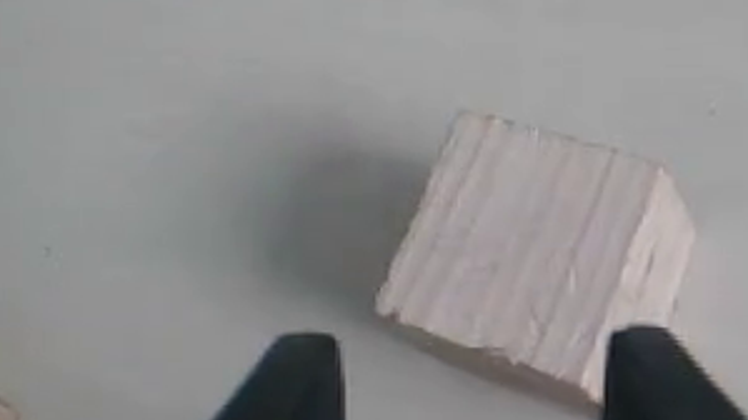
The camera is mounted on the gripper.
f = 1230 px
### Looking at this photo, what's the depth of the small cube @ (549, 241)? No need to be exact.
261mm or so.

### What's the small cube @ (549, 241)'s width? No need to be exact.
Somewhere near 64mm.

